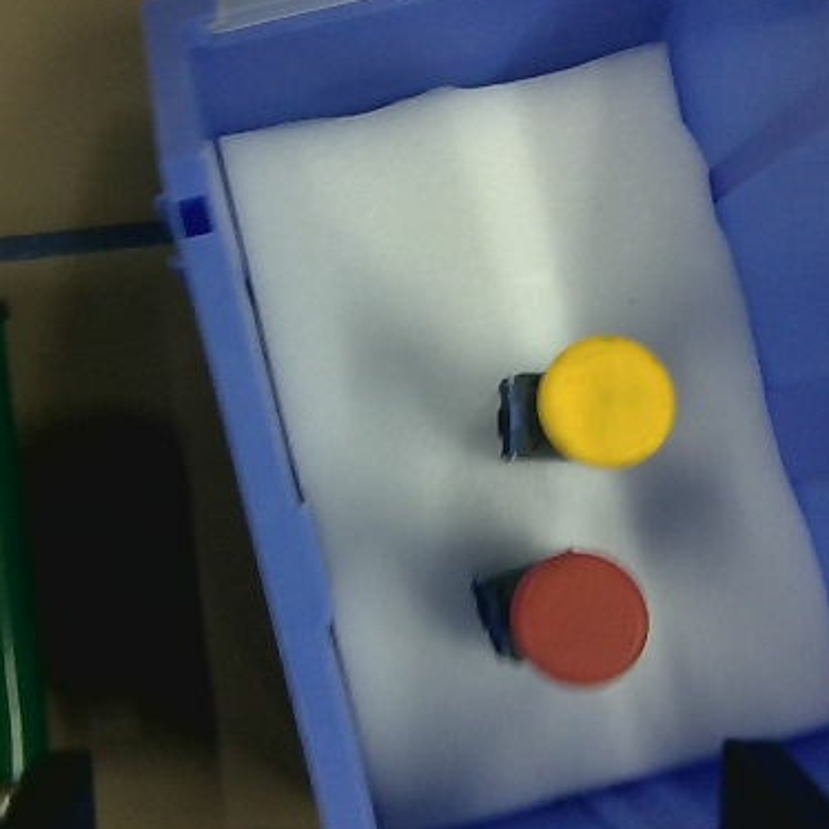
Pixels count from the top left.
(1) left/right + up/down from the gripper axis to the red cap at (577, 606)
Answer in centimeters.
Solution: Right 6.9 centimeters and down 2.9 centimeters
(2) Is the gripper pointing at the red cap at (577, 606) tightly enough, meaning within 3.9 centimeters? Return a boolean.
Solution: False
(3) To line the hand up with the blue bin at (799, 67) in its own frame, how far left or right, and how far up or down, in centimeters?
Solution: Right 14.6 centimeters and up 14.6 centimeters
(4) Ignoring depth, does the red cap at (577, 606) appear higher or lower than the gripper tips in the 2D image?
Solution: Higher
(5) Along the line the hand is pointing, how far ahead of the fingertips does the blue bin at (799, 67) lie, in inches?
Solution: 7.9 inches
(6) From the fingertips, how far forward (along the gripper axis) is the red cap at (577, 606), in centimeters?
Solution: 16.7 centimeters
